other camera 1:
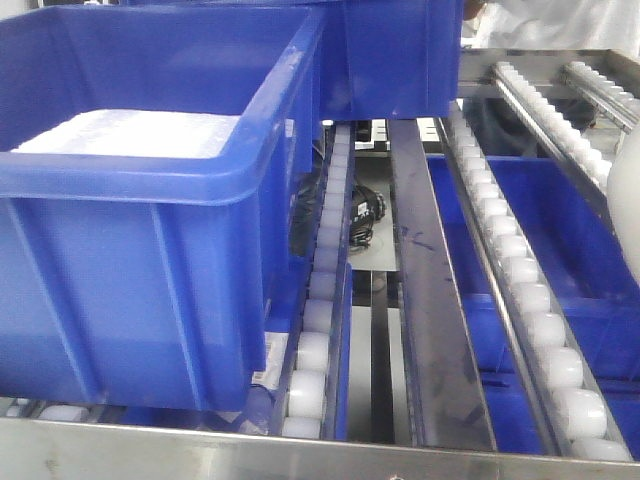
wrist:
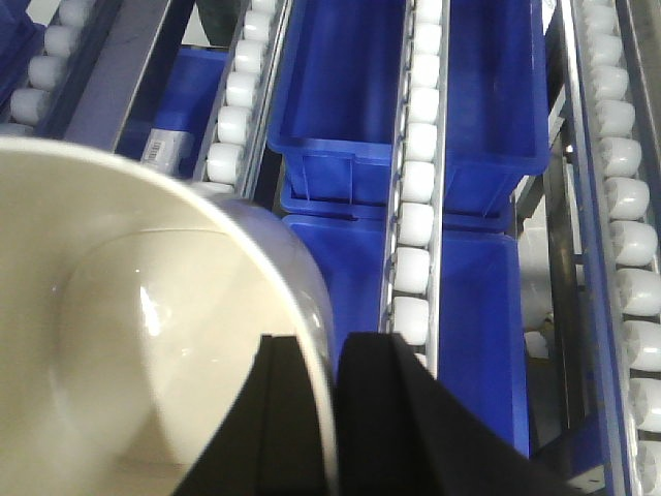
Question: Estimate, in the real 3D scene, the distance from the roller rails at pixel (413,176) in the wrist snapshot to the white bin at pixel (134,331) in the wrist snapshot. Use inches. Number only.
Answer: 10.0

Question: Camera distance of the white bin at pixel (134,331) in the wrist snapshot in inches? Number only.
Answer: 6.6

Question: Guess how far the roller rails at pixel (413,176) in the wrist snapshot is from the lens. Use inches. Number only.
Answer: 14.9

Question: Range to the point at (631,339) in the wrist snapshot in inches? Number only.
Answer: 12.8

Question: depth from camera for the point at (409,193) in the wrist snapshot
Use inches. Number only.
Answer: 14.8

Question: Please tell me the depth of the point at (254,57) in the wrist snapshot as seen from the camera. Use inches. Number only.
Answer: 16.9

